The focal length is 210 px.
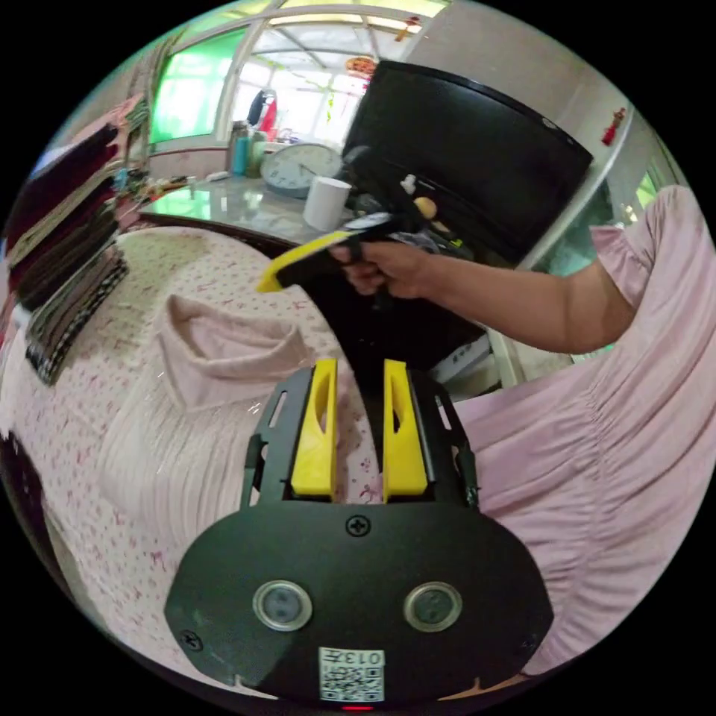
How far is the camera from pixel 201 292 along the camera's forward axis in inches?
13.95

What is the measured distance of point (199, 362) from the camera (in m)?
0.26

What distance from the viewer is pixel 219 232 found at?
0.46m

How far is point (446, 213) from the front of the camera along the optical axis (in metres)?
0.62

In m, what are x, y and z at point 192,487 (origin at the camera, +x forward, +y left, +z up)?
(0.190, 0.219, -0.162)

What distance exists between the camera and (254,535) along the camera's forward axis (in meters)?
0.04

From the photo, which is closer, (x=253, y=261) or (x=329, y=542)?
(x=329, y=542)

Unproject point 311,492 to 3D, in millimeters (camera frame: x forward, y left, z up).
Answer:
(60, 16, -43)

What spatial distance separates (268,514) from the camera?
46 millimetres

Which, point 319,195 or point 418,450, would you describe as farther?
point 319,195

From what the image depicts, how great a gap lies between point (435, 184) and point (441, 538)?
88.7 centimetres

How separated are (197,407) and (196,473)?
0.302 feet

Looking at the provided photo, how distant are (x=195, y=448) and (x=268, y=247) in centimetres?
50.6

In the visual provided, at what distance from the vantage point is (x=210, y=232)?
0.45 meters

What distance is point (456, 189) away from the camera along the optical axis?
55.0 centimetres

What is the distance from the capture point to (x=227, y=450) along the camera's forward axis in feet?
0.73

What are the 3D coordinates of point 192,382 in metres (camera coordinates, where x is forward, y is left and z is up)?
(0.251, 0.248, -0.030)

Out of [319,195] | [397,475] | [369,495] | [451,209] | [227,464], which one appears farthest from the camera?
[451,209]

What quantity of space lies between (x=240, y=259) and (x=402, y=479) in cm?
56.8

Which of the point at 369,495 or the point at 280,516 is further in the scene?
the point at 369,495

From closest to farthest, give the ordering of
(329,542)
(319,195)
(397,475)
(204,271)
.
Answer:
(329,542), (397,475), (204,271), (319,195)

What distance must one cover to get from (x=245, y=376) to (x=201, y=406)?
0.256 feet

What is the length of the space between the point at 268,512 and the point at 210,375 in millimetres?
288
